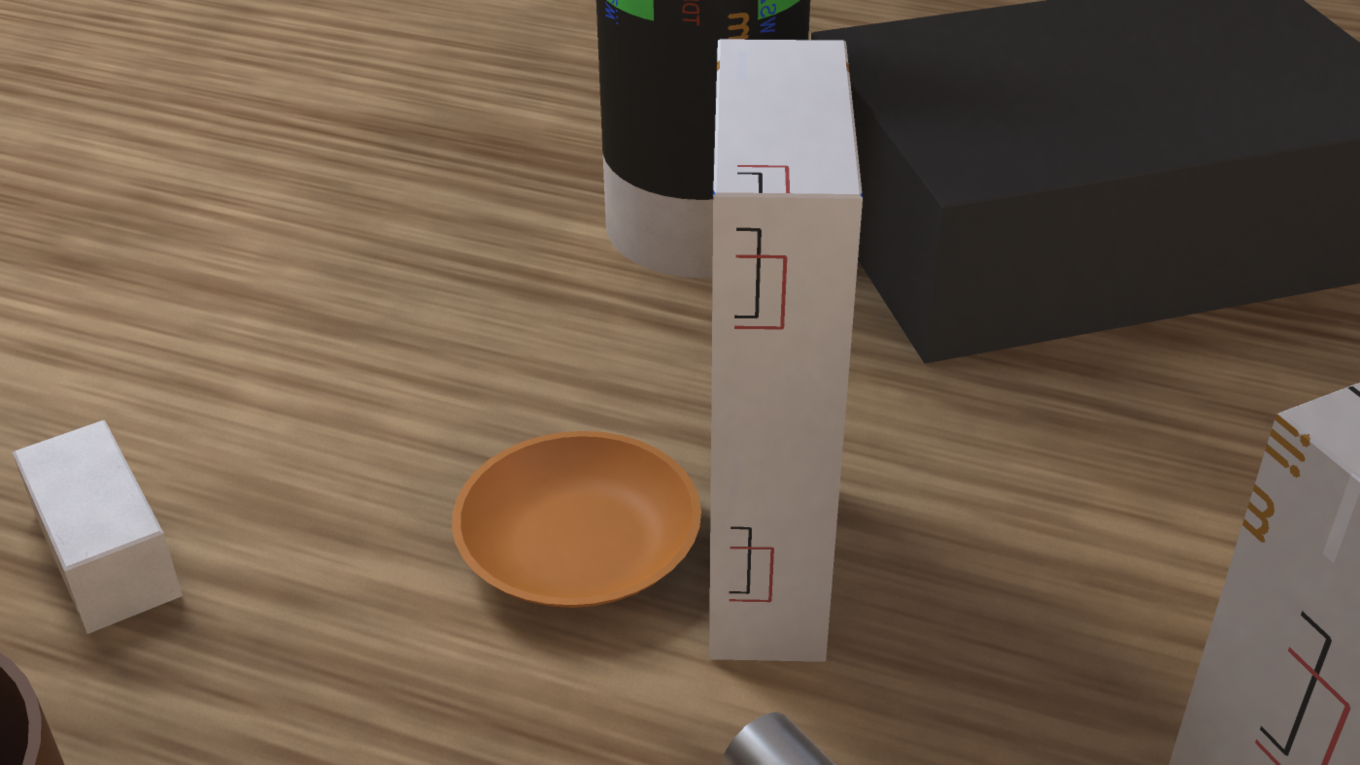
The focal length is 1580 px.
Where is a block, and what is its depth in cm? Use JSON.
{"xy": [98, 525], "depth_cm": 52.2}
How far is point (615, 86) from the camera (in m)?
0.646
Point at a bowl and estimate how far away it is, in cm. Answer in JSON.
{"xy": [576, 518], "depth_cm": 56.3}
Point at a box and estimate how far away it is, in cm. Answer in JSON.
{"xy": [779, 341], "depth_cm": 43.2}
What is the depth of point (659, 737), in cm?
49.3
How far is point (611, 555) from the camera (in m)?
0.548
